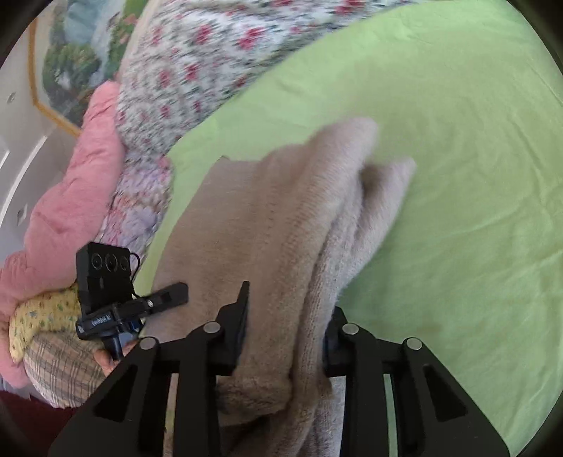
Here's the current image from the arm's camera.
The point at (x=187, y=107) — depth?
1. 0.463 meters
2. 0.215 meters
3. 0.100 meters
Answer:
1. 0.463 meters
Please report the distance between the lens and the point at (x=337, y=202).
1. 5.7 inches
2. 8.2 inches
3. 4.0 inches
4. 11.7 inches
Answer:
3. 4.0 inches
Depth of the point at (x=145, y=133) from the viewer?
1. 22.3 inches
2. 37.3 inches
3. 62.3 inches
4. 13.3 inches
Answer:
1. 22.3 inches
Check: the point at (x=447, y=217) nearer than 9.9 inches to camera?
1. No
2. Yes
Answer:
2. Yes
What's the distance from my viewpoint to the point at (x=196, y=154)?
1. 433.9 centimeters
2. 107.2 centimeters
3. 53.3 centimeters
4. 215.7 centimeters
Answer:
3. 53.3 centimeters
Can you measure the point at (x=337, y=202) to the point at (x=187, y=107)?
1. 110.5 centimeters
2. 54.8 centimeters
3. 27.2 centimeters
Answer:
2. 54.8 centimeters
